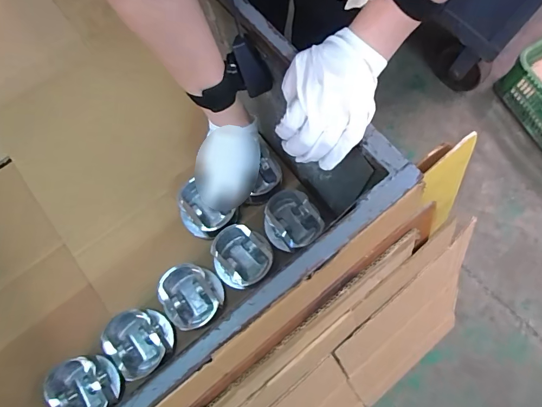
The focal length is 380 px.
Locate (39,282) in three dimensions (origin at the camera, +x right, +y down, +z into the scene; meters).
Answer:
(-0.379, 0.129, 0.616)

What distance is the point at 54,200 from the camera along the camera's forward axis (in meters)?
0.648

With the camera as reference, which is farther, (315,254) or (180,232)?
(180,232)

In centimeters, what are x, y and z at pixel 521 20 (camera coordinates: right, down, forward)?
(56.6, -41.4, 85.2)

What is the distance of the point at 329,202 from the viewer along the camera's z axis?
59.6 centimetres

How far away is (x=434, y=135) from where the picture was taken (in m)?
1.178

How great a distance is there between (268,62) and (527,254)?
3.166 feet

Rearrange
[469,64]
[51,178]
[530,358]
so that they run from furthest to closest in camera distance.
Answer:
[469,64] > [530,358] > [51,178]

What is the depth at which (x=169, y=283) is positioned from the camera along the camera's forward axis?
0.588m

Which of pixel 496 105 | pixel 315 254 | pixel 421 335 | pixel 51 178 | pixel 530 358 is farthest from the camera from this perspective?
pixel 496 105

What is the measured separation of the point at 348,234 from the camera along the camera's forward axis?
0.368m

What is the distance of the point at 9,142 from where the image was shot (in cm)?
69.4

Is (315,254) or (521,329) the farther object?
(521,329)

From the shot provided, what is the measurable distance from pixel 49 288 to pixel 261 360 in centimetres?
40.6

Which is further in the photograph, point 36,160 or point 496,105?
point 496,105

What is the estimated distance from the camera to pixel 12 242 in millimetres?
643

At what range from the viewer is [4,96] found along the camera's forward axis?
74.7 centimetres

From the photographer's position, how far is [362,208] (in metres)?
0.374

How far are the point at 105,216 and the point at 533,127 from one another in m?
1.191

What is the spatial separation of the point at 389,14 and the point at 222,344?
0.345 m

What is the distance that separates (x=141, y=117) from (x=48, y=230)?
0.832 feet

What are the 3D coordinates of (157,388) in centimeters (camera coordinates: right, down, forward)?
(-10.0, 16.4, 33.3)

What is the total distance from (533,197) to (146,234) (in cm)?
107.0
